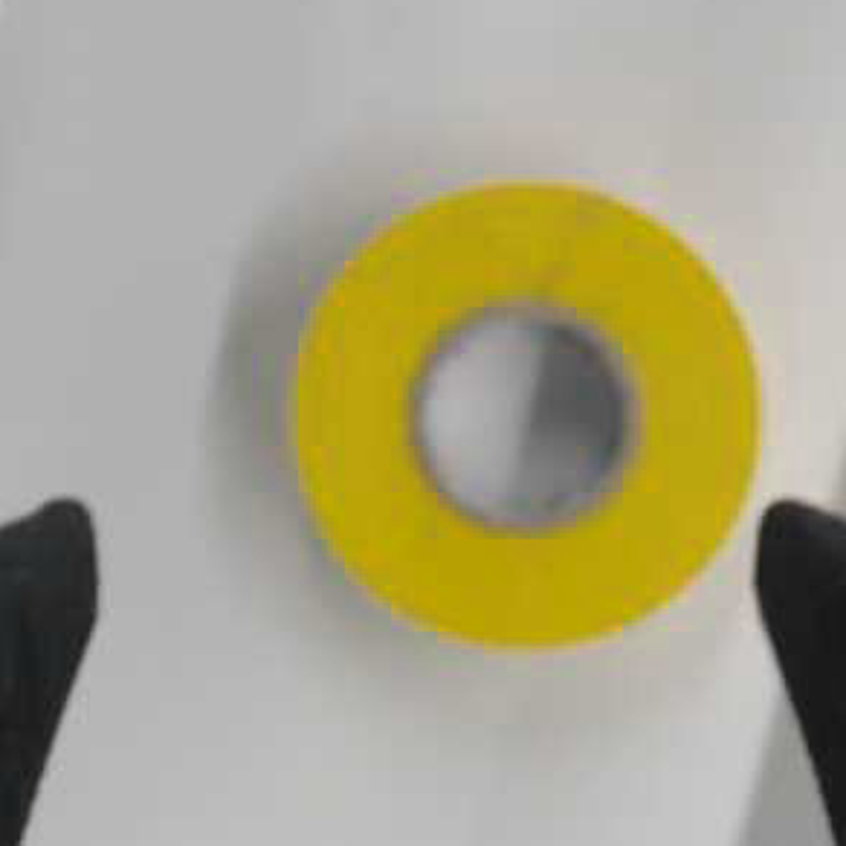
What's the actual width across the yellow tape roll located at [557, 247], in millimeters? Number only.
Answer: 73
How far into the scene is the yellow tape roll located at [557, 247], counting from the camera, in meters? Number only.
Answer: 0.287
